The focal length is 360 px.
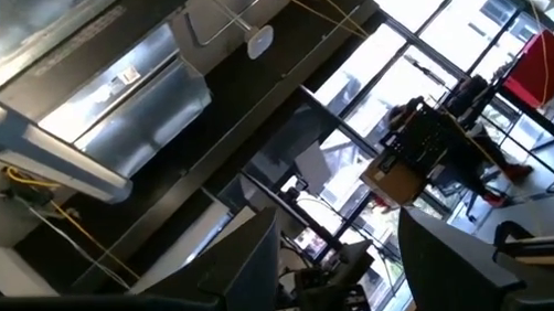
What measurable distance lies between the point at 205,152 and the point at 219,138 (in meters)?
0.19

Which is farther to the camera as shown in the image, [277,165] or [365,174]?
[277,165]

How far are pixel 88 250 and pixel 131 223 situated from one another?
0.41 m

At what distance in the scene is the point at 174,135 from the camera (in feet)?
11.02

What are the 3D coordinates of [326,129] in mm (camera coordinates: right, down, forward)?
(540, -282, 3860)

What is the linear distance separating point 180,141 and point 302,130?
1245 millimetres

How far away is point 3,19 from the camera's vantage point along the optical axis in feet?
5.59

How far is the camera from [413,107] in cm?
246.0

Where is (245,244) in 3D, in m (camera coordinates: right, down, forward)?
(-0.007, 0.019, 0.077)

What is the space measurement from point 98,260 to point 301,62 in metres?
2.72

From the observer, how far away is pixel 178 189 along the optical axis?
3458 millimetres

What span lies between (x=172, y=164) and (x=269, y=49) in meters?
1.59

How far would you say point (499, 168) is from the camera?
304.3 centimetres

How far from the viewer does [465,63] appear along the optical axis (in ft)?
14.26

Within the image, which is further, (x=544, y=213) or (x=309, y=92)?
(x=309, y=92)

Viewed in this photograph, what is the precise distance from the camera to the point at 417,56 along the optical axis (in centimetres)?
430.8

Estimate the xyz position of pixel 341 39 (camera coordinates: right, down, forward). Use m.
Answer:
(0.753, -1.351, 4.095)

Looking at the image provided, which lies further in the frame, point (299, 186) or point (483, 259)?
point (299, 186)

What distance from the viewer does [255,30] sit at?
264.6cm

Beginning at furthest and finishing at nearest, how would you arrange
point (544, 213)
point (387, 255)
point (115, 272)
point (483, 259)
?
point (387, 255) → point (115, 272) → point (544, 213) → point (483, 259)

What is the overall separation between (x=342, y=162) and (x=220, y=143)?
1.32m

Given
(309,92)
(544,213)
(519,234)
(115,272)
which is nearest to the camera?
(519,234)

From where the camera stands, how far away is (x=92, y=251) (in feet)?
10.65
